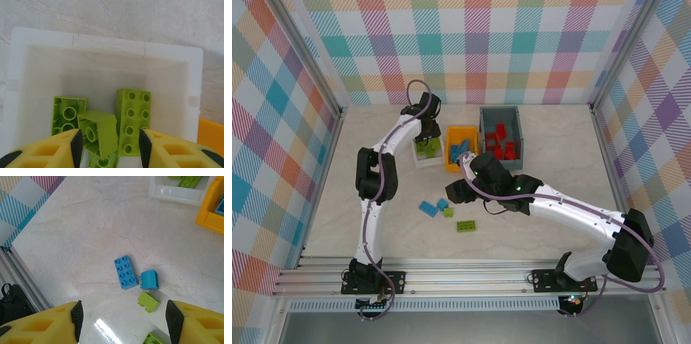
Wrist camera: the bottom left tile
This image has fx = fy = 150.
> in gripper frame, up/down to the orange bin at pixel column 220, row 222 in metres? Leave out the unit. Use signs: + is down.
-0.007
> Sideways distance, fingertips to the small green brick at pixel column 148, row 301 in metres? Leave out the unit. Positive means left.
-0.043
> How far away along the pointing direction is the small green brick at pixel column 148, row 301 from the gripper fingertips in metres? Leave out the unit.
0.125
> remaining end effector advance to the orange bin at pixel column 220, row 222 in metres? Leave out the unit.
0.177
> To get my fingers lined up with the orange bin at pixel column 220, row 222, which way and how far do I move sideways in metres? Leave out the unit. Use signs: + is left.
-0.160
